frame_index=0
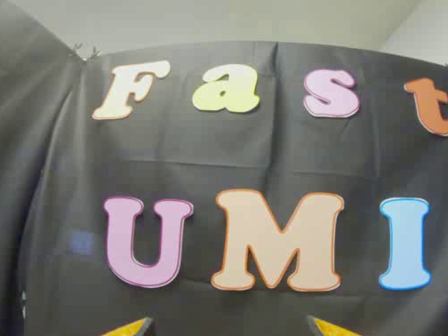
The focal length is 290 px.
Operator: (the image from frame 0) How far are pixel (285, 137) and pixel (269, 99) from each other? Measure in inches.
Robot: About 6.7 inches
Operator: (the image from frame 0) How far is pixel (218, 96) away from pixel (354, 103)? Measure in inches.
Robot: About 18.6 inches
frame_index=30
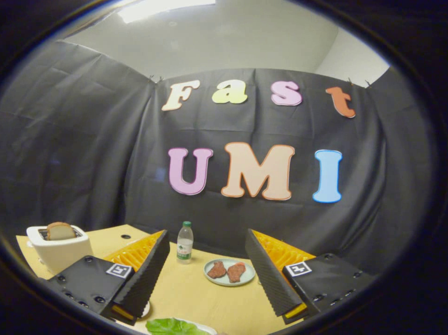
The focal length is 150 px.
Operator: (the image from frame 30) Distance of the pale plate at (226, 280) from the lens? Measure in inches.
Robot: About 15.7 inches
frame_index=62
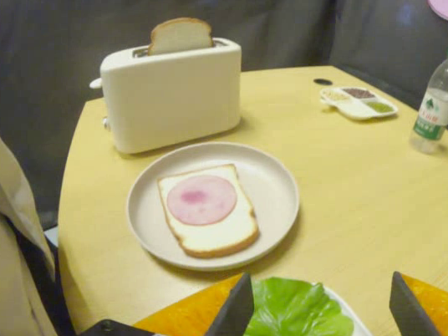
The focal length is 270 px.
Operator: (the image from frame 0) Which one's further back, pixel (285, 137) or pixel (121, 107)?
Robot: Pixel (121, 107)
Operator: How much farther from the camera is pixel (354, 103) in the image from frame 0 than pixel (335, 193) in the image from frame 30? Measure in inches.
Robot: 11.2 inches
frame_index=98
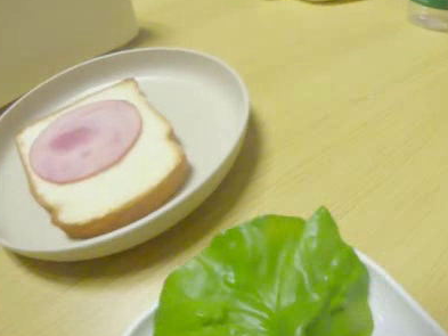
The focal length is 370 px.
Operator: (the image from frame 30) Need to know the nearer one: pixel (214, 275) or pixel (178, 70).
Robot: Pixel (214, 275)
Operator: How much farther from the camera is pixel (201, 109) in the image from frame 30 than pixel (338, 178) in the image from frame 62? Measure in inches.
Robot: 20.6 inches
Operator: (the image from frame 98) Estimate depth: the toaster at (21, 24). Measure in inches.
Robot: About 11.5 inches
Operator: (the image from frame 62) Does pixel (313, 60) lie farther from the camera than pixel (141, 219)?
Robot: Yes
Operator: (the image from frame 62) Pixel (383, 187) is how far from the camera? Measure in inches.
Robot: About 13.8 inches
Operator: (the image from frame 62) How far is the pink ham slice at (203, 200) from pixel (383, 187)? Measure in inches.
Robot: About 10.2 inches
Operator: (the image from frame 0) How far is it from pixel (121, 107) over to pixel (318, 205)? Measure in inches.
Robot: About 31.7 inches
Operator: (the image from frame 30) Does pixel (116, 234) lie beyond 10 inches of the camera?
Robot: Yes
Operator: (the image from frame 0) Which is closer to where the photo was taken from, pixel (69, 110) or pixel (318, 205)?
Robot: Pixel (318, 205)
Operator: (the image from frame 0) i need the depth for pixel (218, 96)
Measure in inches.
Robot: About 39.1 inches
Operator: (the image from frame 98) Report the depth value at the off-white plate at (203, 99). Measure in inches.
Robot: About 11.2 inches
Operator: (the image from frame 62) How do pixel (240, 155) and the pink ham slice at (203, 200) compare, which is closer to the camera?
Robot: The pink ham slice at (203, 200)
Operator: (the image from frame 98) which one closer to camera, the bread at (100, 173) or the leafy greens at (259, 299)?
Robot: The leafy greens
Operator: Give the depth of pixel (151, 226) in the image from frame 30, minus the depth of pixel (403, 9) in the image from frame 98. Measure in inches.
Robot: 15.9 inches
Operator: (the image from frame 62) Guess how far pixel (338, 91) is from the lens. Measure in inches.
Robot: About 23.4 inches
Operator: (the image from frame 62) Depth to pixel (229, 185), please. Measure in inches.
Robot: About 13.0 inches
